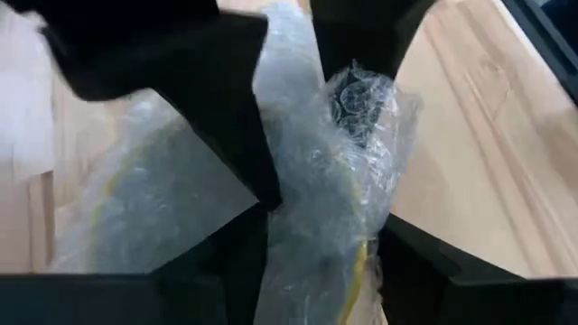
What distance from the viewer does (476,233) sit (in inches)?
6.81

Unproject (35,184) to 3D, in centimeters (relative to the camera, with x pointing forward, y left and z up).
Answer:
(22.2, 19.7, -1.5)

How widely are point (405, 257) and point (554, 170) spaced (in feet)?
0.56

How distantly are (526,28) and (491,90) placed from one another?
6.0cm

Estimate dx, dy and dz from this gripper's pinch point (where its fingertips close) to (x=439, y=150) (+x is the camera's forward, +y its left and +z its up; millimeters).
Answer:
(82, -87, 29)

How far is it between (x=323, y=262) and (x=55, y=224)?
0.22 m

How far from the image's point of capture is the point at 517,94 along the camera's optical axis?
0.20 metres

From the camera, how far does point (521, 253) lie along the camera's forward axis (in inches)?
6.57

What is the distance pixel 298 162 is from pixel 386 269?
0.04m

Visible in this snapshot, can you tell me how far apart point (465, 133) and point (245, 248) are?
181mm

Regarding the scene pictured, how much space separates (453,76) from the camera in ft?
0.68

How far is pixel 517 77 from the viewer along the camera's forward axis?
20.0 cm

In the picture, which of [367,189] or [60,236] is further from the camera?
[60,236]

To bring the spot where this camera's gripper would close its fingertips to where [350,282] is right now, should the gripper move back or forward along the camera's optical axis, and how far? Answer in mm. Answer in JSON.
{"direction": "back", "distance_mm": 27}

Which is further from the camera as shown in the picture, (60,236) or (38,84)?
(38,84)

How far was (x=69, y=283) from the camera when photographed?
0.03m

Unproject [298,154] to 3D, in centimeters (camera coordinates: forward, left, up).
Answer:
(9.4, -0.2, 0.3)

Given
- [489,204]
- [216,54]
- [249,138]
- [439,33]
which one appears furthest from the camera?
[439,33]

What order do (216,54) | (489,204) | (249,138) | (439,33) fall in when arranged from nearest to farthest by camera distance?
(216,54) → (249,138) → (489,204) → (439,33)

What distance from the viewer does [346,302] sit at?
8.1 centimetres

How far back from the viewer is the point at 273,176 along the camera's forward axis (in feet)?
0.31

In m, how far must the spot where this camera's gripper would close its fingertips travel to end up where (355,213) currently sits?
0.03

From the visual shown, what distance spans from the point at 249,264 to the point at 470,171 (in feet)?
0.55

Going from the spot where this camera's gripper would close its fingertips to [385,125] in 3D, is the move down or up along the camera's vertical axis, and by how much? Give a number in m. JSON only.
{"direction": "up", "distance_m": 0.032}

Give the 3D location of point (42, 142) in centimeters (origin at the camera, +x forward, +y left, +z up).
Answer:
(23.4, 20.1, 1.9)

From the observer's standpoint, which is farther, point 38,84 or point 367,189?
point 38,84

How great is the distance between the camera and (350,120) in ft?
0.30
